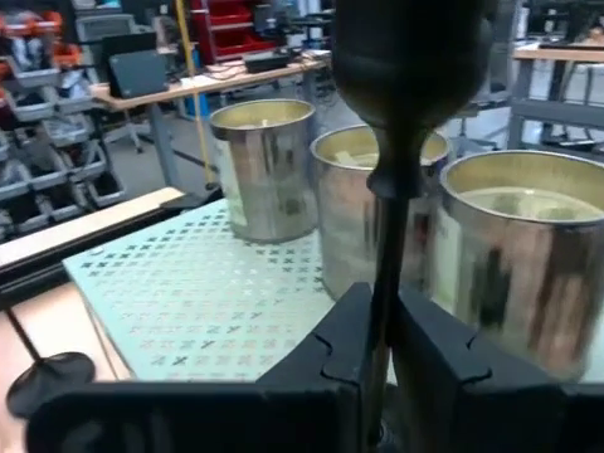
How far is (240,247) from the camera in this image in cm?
30.8

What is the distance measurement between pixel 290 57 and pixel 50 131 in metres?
1.38

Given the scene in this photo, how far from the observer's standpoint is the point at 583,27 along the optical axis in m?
1.93

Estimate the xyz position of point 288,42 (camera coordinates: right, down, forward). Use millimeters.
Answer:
(-98, -1473, 3290)

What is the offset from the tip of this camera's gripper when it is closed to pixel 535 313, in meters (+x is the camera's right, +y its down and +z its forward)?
(0.070, 0.015, 0.043)

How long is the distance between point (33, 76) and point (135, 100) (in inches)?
15.11

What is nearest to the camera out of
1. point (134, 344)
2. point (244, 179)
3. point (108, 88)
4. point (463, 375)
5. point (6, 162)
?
point (463, 375)

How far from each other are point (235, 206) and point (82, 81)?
196.5cm

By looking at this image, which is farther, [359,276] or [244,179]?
[244,179]

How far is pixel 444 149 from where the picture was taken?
0.677 ft

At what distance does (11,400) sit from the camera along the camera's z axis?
37.1 centimetres

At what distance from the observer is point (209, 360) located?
8.33 inches

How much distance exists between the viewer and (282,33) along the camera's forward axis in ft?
10.99

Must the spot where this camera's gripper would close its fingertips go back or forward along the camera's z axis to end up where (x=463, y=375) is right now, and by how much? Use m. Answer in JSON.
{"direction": "back", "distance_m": 0.050}

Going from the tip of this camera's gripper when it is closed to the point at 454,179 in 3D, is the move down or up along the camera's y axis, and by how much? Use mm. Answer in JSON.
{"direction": "up", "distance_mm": 41}

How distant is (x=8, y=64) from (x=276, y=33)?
2.11m

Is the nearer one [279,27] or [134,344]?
[134,344]

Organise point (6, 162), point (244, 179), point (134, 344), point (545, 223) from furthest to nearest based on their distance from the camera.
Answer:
1. point (6, 162)
2. point (244, 179)
3. point (134, 344)
4. point (545, 223)

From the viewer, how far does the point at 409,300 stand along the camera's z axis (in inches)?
3.59

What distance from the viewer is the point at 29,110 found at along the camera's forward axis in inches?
70.88

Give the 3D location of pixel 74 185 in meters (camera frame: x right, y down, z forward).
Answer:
(-1.054, -0.190, 2.003)

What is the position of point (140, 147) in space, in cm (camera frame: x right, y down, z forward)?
(-138.5, -67.9, 366.7)

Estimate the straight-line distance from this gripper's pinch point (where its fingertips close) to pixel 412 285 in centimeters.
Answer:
12.6

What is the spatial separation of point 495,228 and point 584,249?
0.03m

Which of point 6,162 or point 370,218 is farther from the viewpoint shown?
point 6,162

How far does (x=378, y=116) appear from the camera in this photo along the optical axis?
7.5 cm

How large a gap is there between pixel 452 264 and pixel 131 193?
9.438 feet
